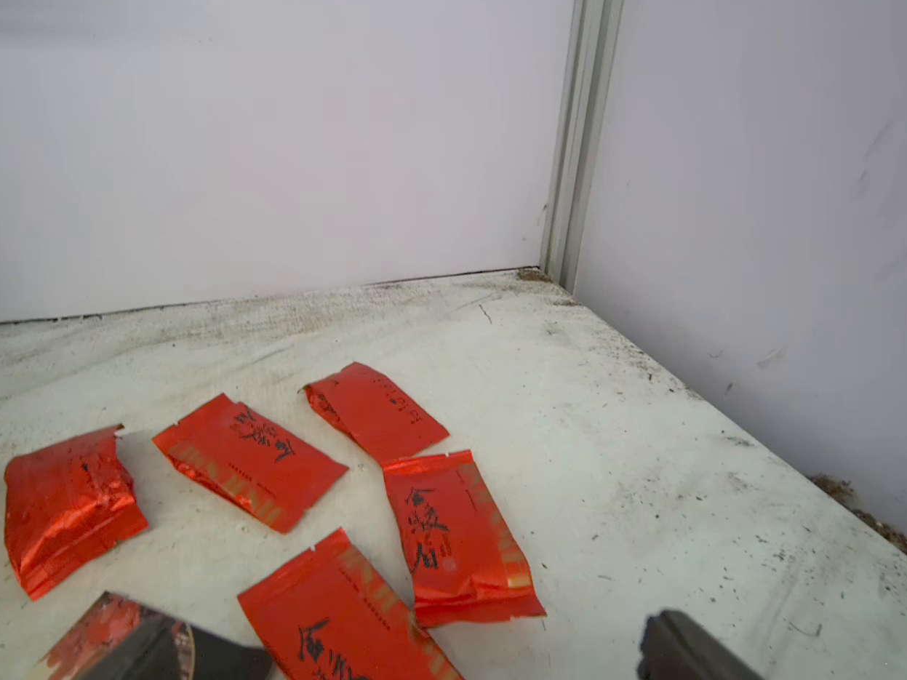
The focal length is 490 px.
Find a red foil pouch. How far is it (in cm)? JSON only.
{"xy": [471, 576], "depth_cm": 21.5}
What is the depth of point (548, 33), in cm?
45.8
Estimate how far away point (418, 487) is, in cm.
26.1
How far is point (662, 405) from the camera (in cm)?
35.7
